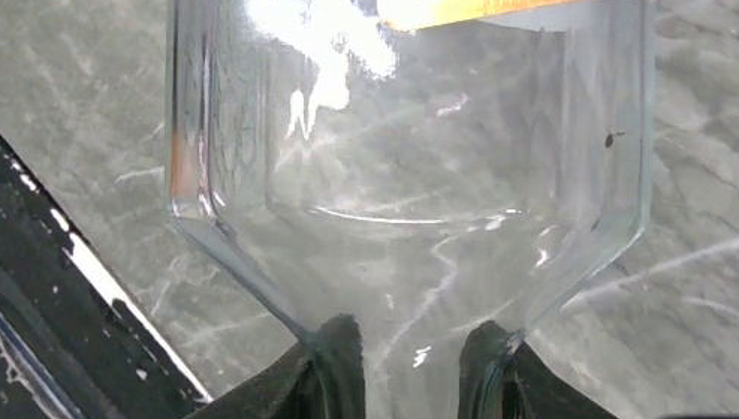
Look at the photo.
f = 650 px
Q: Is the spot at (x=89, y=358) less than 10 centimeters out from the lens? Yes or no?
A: No
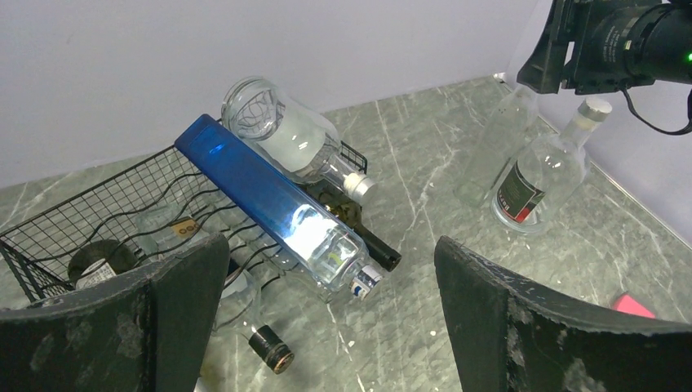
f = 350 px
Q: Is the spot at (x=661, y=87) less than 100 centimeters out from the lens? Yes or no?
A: Yes
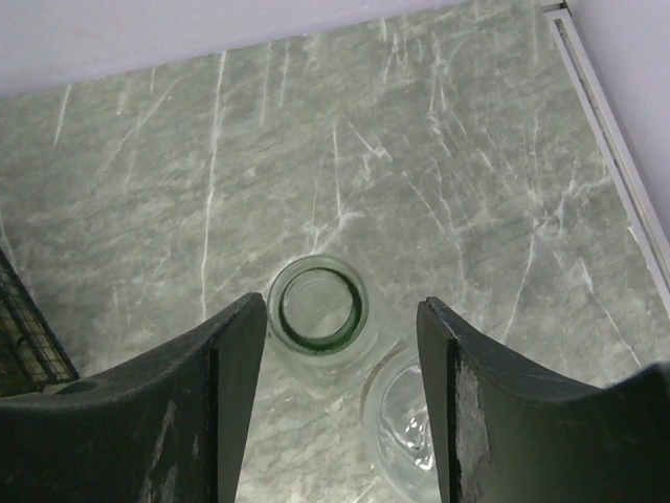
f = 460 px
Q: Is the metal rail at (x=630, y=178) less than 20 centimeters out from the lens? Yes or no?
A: No
